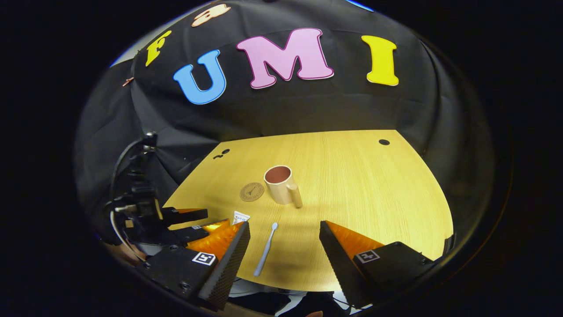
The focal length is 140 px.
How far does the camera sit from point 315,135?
0.670 metres

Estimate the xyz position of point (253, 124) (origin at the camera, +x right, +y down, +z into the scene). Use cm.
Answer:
(-14.9, -23.1, 71.2)

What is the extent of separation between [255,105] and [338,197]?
1.841ft

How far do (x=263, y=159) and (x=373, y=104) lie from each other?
585mm

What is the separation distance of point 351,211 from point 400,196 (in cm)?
16.8

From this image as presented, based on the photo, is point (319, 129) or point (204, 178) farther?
point (319, 129)

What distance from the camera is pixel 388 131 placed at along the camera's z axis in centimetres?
55.1

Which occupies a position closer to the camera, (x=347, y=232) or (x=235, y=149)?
(x=347, y=232)

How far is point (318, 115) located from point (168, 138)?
0.984 metres

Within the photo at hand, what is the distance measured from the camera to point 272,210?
39.0 cm

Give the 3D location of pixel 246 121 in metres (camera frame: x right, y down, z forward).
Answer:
(-0.183, -0.248, 0.700)

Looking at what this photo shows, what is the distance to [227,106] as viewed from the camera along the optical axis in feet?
2.072

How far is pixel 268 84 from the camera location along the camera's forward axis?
51.4 cm

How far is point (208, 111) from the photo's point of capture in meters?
0.661

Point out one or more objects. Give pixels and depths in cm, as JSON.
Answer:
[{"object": "cloth wall", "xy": [308, 110], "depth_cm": 59.9}, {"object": "cup", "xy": [281, 185], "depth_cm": 34.3}, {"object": "coaster", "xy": [251, 192], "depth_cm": 46.8}, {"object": "toothbrush", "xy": [266, 250], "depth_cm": 28.4}]

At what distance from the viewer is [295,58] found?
1.305 feet

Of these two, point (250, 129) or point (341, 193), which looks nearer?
point (341, 193)

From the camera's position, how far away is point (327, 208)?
0.345 m
